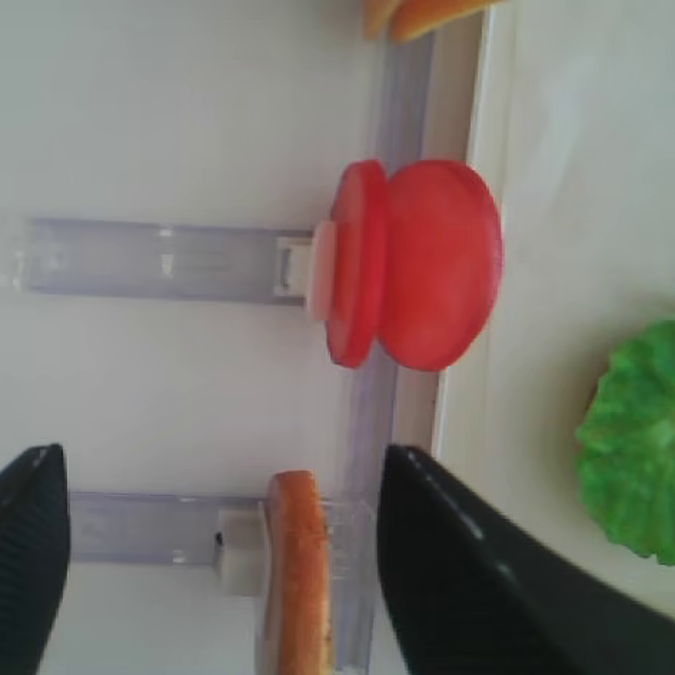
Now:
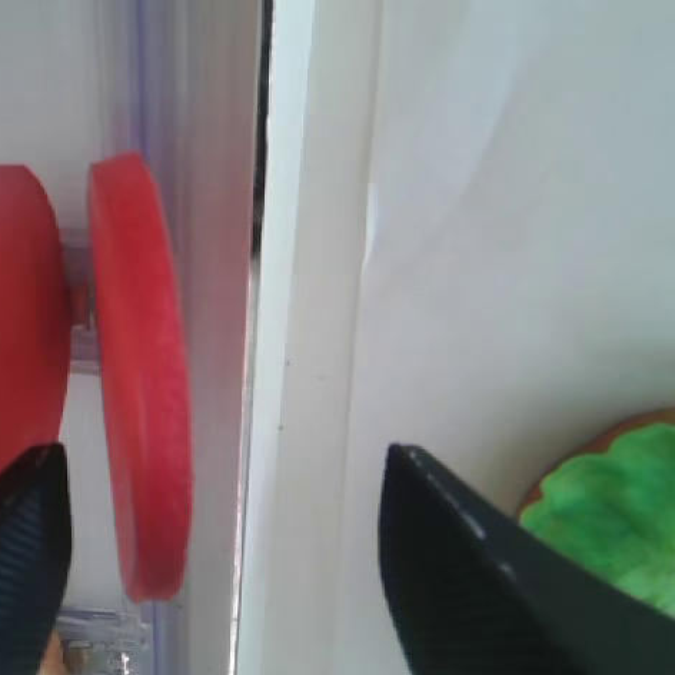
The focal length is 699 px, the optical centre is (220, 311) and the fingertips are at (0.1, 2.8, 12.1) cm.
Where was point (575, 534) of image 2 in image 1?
[628, 392]
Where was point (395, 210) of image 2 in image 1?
[518, 212]
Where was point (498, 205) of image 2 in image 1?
[570, 208]
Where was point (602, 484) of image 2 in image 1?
[640, 357]
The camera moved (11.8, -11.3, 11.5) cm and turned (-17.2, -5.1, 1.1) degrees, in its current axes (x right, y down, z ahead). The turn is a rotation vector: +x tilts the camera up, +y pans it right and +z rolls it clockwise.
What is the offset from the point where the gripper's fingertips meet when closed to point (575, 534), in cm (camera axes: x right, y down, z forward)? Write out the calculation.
Match in image 1: (628, 392)
Lens distortion: small
Without the rotation = (628, 392) rotated by (17.2, 5.1, -1.1) degrees = (722, 170)
Parallax in y = 170 − 534 = -364 px
Pixels from centre = 170 − 311 = -141 px
Depth = (focal length × move down − pixels from centre × move ahead) ÷ parallax = (699 × (-11.3) − (-141) × 11.5) ÷ (-364) = (-7898.7 − (-1621.5)) ÷ (-364) = -6277.2 ÷ (-364) = 17.2 cm
Right of the camera = (x − centre x) × depth ÷ focal length = (575 − 220) × 17.2 ÷ 699 = 8.7 cm
Down from the camera = (y − centre y) × depth ÷ focal length = (534 − 311) × 17.2 ÷ 699 = 5.5 cm
Offset = (right, down, depth) − fingertips = (8.7, 5.5, 17.2) − (0.1, 2.8, 12.1) = (8.6, 2.7, 5.1) cm
Between the fingers? no
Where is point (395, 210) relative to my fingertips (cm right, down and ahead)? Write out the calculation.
Match in image 1: (518, 212)
Lens distortion: small
Without the rotation = (518, 212) rotated by (17.2, 5.1, -1.1) degrees = (625, -37)
Parallax in y = -37 − 210 = -247 px
Pixels from centre = -37 − 311 = -348 px
Depth = (focal length × move down − pixels from centre × move ahead) ÷ parallax = (699 × (-11.3) − (-348) × 11.5) ÷ (-247) = (-7898.7 − (-4002)) ÷ (-247) = -3896.7 ÷ (-247) = 15.8 cm
Right of the camera = (x − centre x) × depth ÷ focal length = (395 − 220) × 15.8 ÷ 699 = 4.0 cm
Down from the camera = (y − centre y) × depth ÷ focal length = (210 − 311) × 15.8 ÷ 699 = -2.3 cm
Offset = (right, down, depth) − fingertips = (4.0, -2.3, 15.8) − (0.1, 2.8, 12.1) = (3.9, -5.1, 3.7) cm
Between the fingers? no
